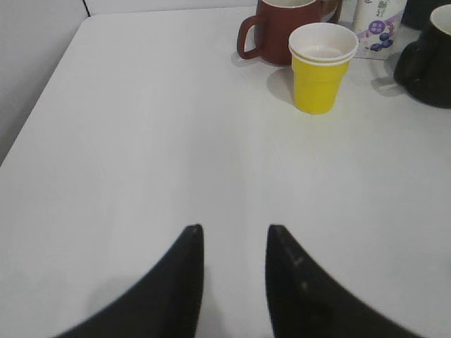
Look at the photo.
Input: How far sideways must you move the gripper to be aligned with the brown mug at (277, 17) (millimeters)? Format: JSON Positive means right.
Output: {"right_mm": 61}
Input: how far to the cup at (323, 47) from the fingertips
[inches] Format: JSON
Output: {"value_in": 13.5}
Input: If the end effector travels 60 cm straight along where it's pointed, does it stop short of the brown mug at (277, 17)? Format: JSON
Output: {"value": false}
